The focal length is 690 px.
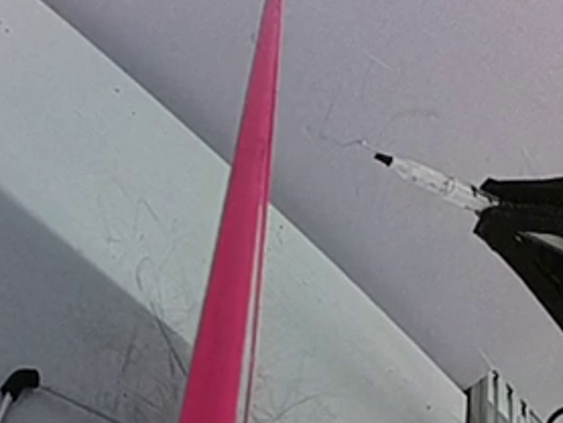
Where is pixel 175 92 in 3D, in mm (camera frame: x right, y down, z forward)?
(-117, -136, 772)

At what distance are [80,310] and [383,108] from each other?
0.412 m

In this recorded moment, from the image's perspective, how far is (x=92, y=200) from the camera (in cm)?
53.6

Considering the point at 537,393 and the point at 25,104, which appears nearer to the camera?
the point at 25,104

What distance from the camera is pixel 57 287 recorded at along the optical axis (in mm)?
441

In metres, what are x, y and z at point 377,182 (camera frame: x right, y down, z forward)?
(0.104, -0.033, 0.750)

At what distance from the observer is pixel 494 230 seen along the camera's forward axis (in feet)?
0.943

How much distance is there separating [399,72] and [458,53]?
0.213 ft

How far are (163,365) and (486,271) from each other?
1.406 feet

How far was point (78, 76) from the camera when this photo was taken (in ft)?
2.169

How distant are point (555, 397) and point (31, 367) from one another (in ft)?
2.082

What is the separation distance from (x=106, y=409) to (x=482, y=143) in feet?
1.597

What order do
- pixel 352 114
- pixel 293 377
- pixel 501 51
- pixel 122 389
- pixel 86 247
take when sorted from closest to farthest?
pixel 122 389 → pixel 86 247 → pixel 293 377 → pixel 501 51 → pixel 352 114

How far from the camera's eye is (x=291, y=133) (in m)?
0.755

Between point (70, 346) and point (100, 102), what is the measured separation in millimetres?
310

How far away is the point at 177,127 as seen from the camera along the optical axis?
28.50 inches

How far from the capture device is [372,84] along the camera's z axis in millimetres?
720

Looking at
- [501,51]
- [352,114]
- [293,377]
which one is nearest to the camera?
[293,377]

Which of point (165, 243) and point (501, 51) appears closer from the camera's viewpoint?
point (165, 243)

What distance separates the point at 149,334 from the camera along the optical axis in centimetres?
47.2

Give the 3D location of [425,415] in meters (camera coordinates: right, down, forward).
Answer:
(0.147, 0.199, 0.661)

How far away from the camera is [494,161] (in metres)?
0.714

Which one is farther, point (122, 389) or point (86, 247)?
point (86, 247)
